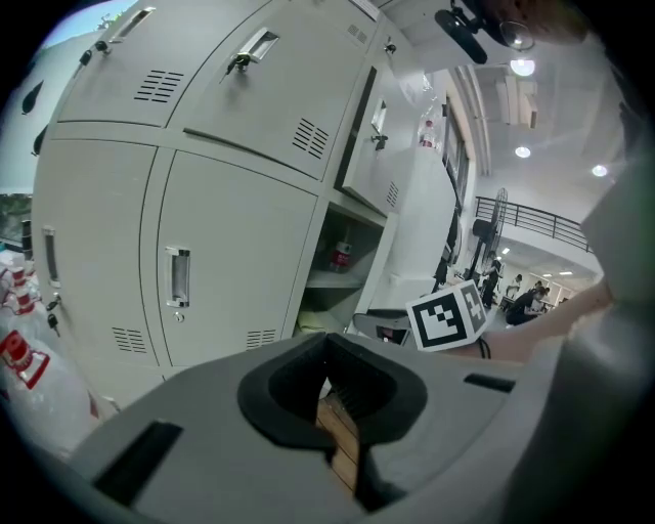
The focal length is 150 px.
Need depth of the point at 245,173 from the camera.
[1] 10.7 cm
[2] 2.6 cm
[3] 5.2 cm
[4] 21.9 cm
4

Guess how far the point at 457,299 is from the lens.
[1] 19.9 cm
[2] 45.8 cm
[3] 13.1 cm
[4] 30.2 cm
3

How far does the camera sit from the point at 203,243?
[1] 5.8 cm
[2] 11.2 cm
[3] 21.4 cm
3

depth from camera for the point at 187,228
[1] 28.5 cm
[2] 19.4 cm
2

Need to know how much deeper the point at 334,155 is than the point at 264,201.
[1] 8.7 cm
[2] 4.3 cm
2

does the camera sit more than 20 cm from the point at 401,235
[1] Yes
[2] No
1

